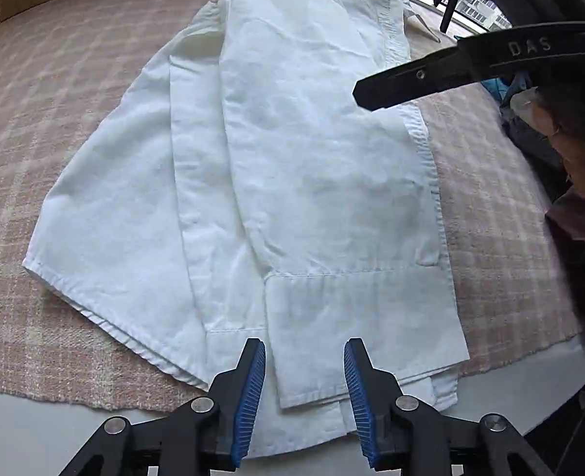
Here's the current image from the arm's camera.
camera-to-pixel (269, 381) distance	125 mm
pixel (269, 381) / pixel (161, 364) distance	53 mm
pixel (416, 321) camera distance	153 mm
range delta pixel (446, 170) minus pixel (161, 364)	101 mm
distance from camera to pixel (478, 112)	297 mm
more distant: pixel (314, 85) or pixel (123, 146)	Pixel (314, 85)
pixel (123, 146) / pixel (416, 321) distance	199 mm
